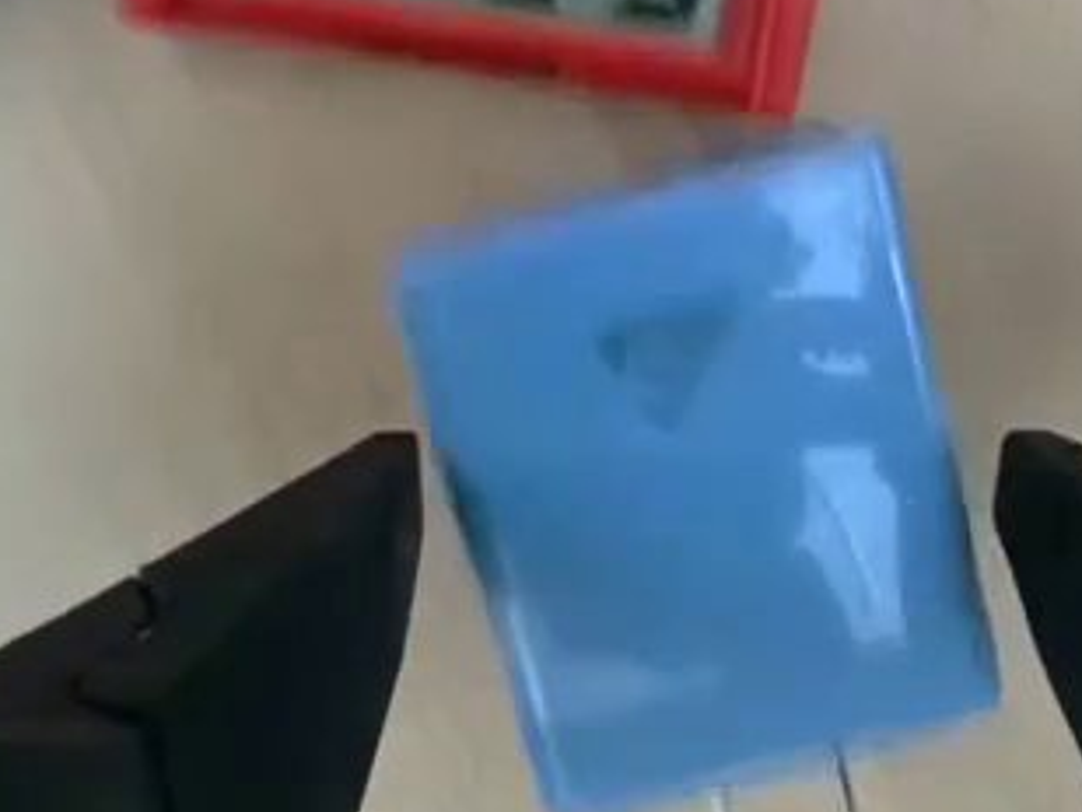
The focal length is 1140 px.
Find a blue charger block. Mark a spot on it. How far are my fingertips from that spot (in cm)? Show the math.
Where the fingertips would meet: at (733, 479), depth ≈ 10.9 cm
Blue charger block: at (670, 348), depth ≈ 9.5 cm
Ahead = object depth − fingertip depth = 9.5 − 10.9 = -1.4 cm
Right of the fingertips ≈ -0.7 cm
Down from the fingertips ≈ -1.3 cm
Total distance = √(ahead² + right² + down²) = √((-1.4)² + (-0.7)² + (-1.3)²) = 2.0 cm
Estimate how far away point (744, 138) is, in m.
0.121
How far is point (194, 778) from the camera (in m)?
0.062
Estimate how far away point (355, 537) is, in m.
0.086
